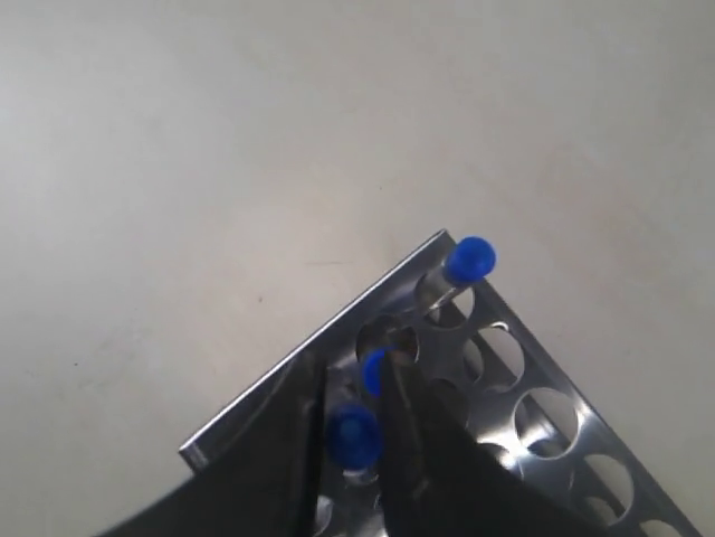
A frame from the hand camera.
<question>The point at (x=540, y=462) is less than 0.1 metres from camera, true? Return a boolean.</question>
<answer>false</answer>
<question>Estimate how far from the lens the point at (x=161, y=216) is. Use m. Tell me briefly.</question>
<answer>About 0.257 metres.</answer>
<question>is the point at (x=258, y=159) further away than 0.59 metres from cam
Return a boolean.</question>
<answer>false</answer>
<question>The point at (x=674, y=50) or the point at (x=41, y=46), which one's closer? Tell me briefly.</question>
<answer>Going with the point at (x=41, y=46).</answer>
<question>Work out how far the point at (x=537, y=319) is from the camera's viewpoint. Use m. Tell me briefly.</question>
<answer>Looks like 0.275 metres.</answer>
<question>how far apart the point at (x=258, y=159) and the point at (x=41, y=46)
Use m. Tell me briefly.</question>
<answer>Approximately 0.117 metres.</answer>
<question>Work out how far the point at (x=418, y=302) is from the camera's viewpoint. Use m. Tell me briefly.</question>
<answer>It's roughly 0.181 metres from the lens.</answer>
